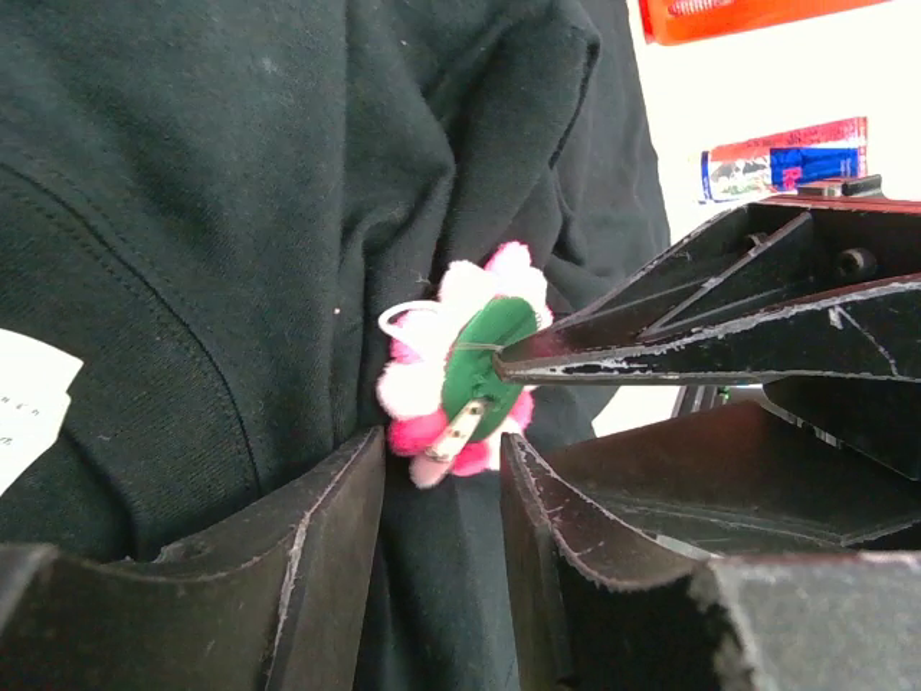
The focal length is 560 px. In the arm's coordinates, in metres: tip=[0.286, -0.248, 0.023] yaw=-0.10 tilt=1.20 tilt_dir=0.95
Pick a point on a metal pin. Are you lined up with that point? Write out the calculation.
Metal pin: at (462, 429)
Where the gripper would land, going straight down: (438, 442)
Gap right in the image ≈ 0.004 m
Gap up in the image ≈ 0.004 m
Image right, in the arm's axes = (cos(yaw), sin(yaw)) = (cos(-0.10), sin(-0.10)) = (0.995, -0.100)
Image up, in the arm's axes = (-sin(yaw), cos(yaw)) = (0.100, 0.995)
Move = gap right × image right + gap up × image up = 0.004 × (0.995, -0.100) + 0.004 × (0.100, 0.995) = (0.004, 0.004) m
Target = tip + move = (0.286, -0.248) + (0.004, 0.004) = (0.290, -0.244) m
Distance to move = √(0.004² + 0.004²) = 0.006 m
Lined up (within 0.02 m)? 0.006 < 0.02, so yes
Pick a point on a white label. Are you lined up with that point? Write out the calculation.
White label: at (29, 396)
Where the gripper would land, going straight down: (438, 442)
Gap right in the image ≈ -0.086 m
Gap up in the image ≈ 0.010 m
Image right, in the arm's axes = (cos(yaw), sin(yaw)) = (cos(-0.10), sin(-0.10)) = (0.995, -0.100)
Image up, in the arm's axes = (-sin(yaw), cos(yaw)) = (0.100, 0.995)
Move = gap right × image right + gap up × image up = -0.086 × (0.995, -0.100) + 0.010 × (0.100, 0.995) = (-0.085, 0.019) m
Target = tip + move = (0.286, -0.248) + (-0.085, 0.019) = (0.201, -0.229) m
Distance to move = √((-0.085)² + 0.019²) = 0.087 m
Lined up (within 0.02 m)? 0.087 ≥ 0.02, so no
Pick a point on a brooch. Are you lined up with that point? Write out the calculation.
Brooch: at (468, 360)
Where the gripper would land, going straight down: (438, 442)
Gap right in the image ≈ 0.003 m
Gap up in the image ≈ 0.022 m
Image right, in the arm's axes = (cos(yaw), sin(yaw)) = (cos(-0.10), sin(-0.10)) = (0.995, -0.100)
Image up, in the arm's axes = (-sin(yaw), cos(yaw)) = (0.100, 0.995)
Move = gap right × image right + gap up × image up = 0.003 × (0.995, -0.100) + 0.022 × (0.100, 0.995) = (0.005, 0.022) m
Target = tip + move = (0.286, -0.248) + (0.005, 0.022) = (0.291, -0.226) m
Distance to move = √(0.005² + 0.022²) = 0.023 m
Lined up (within 0.02 m)? 0.023 ≥ 0.02, so no
